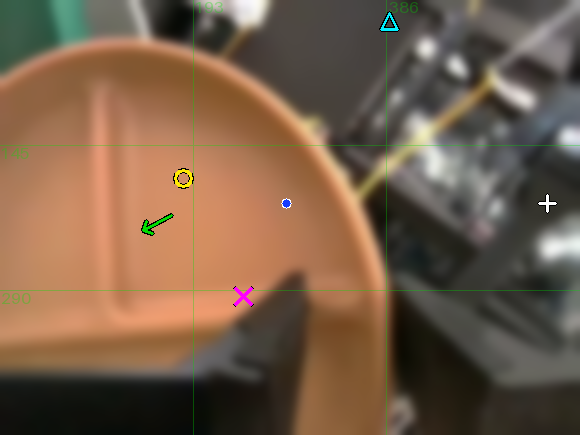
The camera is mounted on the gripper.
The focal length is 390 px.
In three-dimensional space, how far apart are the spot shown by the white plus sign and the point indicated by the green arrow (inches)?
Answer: Estimated: 18.0 in.
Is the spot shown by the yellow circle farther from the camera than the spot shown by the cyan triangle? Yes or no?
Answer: no
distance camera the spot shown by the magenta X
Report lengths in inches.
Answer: 4.8 in.
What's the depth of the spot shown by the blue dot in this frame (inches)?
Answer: 4.7 in or so.
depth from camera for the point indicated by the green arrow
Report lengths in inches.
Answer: I'd say 5.4 in.
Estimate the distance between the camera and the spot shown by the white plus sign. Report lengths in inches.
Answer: That's 17.1 in.
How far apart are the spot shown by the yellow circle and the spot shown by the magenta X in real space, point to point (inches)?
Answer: Roughly 1.8 in.
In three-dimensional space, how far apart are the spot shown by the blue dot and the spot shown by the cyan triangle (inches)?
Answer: Close to 139.7 in.
